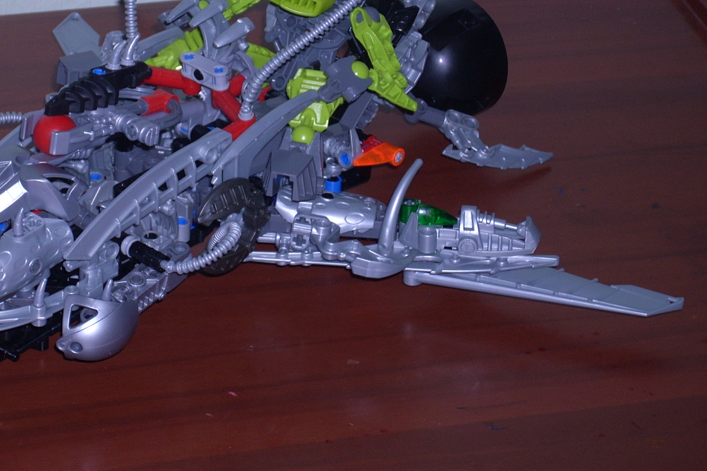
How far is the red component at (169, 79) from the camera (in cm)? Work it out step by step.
Edge pixels: (146, 78), (199, 92)
True size ≈ 2.3 cm
Size in pixels = √((199 − 146)² + (92 − 78)²) = 55 px
Focal length ≈ 3000 px
Distance from the camera = focal length × true size / size in pixels = 3000 × 2.3 / 55 = 125.5 cm
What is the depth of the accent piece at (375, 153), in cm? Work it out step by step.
Edge pixels: (353, 160), (403, 160)
True size ≈ 2.0 cm
Size in pixels = 403 − 353 = 50 px
Distance from the camera = focal length × true size / size in pixels = 3000 × 2.0 / 50 = 120.0 cm
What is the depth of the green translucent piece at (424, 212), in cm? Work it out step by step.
Edge pixels: (399, 211), (457, 218)
True size ≈ 2.3 cm
Size in pixels = √((457 − 399)² + (218 − 211)²) = 58 px
Distance from the camera = focal length × true size / size in pixels = 3000 × 2.3 / 58 = 119.0 cm
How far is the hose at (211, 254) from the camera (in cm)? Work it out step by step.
Edge pixels: (164, 270), (242, 217)
True size ≈ 3.7 cm
Size in pixels = √((242 − 164)² + (270 − 217)²) = 94 px
Distance from the camera = focal length × true size / size in pixels = 3000 × 3.7 / 94 = 118.1 cm
